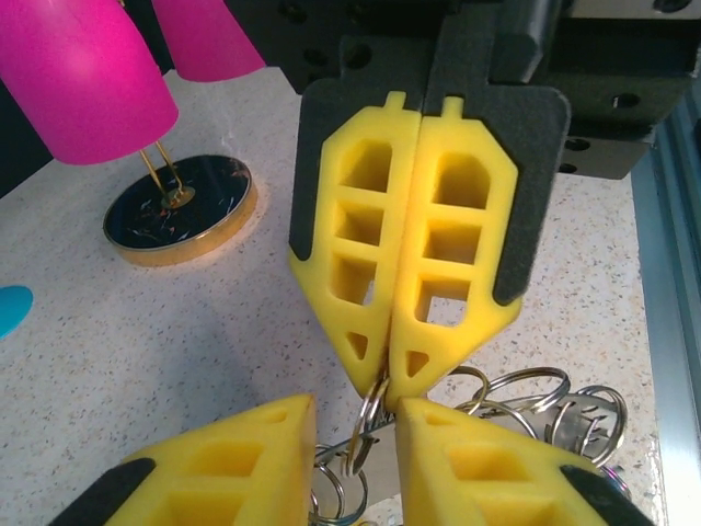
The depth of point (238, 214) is 0.407 m.
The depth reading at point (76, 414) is 0.301 m.
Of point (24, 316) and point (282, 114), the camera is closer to point (24, 316).
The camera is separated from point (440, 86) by 0.081 m.
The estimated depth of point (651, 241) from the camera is 0.324 m.
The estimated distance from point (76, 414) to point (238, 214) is 0.208 m.
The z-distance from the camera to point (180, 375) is 0.309 m.
